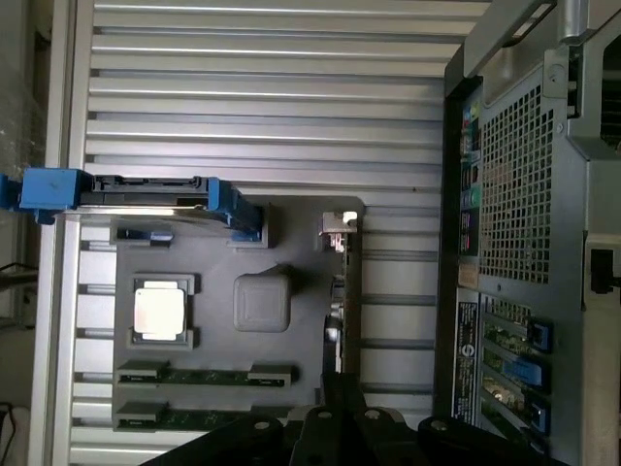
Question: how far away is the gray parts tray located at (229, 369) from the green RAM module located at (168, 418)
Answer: Around 2.5 inches

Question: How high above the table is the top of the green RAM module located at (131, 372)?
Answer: Around 1.3 inches

